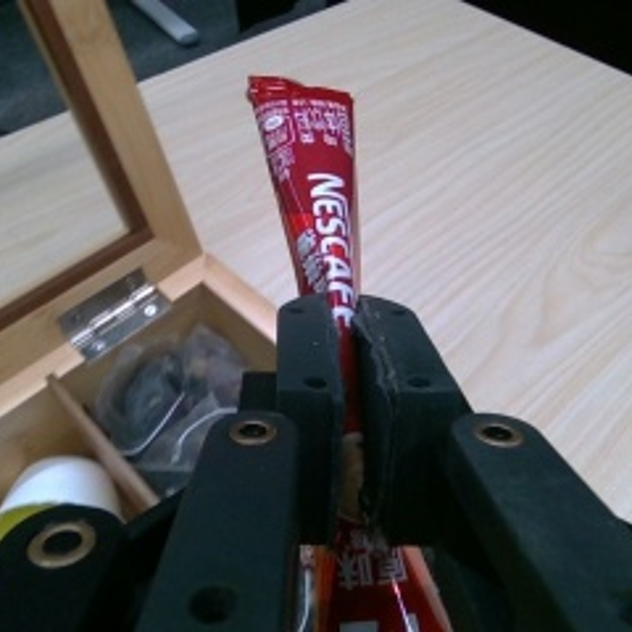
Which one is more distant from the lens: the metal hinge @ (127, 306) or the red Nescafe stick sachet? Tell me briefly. The metal hinge.
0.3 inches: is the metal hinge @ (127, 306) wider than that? Yes
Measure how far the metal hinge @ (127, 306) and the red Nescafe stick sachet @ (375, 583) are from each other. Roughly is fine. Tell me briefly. Best guess: 6 inches.
